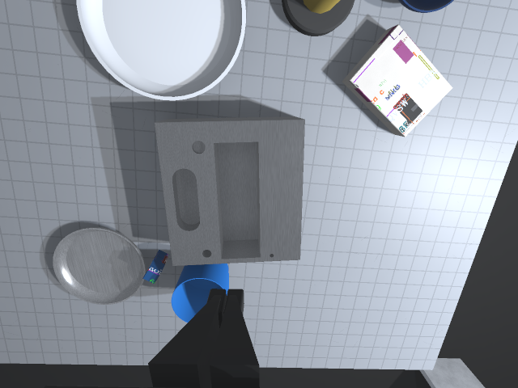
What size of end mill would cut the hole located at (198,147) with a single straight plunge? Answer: About 16 mm
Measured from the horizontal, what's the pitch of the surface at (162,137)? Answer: About 0°
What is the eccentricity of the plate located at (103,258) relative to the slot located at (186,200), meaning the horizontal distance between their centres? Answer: About 197 mm
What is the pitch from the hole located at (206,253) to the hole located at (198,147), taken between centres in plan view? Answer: About 147 mm
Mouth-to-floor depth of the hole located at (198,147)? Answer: About 6 mm
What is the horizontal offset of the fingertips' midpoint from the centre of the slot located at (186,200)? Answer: About 72 mm
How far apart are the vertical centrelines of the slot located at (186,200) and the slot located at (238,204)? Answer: About 68 mm
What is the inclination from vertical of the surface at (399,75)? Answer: About 90°
